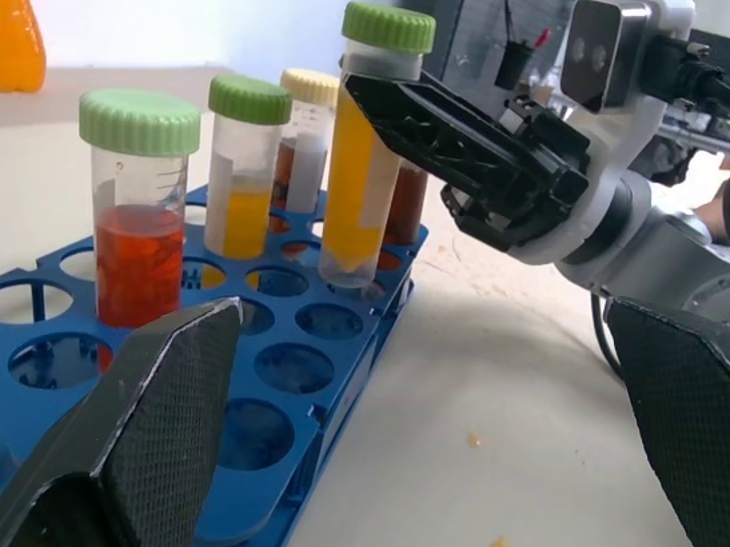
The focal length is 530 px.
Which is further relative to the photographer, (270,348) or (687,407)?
(270,348)

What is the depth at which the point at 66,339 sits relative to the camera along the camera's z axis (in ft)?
0.590

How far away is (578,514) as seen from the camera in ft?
0.697

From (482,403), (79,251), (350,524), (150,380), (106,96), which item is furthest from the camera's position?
(482,403)

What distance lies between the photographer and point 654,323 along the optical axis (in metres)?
0.085

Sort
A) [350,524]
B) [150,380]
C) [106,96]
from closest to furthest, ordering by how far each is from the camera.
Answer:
[150,380] → [106,96] → [350,524]

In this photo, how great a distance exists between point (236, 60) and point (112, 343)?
2.655ft

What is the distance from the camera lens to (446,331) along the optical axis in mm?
315

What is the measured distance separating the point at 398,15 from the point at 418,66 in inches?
0.82

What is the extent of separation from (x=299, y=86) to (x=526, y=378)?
19.9 centimetres

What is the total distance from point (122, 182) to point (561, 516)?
0.669 feet

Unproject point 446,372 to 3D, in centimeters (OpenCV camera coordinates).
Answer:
(4.3, 5.2, 27.8)

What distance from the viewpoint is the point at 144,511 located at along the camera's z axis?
0.064 m

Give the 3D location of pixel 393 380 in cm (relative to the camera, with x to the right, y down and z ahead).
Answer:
(1.4, 5.3, 26.2)

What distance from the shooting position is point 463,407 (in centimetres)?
25.6

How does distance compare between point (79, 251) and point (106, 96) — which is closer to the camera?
point (106, 96)

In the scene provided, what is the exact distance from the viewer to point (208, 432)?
0.085 meters

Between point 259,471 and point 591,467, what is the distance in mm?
167

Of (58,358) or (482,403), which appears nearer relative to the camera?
(58,358)

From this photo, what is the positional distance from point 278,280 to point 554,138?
0.446 ft

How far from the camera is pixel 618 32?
0.189 metres

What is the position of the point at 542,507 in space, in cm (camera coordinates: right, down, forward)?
(7.2, 9.5, 21.2)

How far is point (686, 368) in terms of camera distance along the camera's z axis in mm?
76
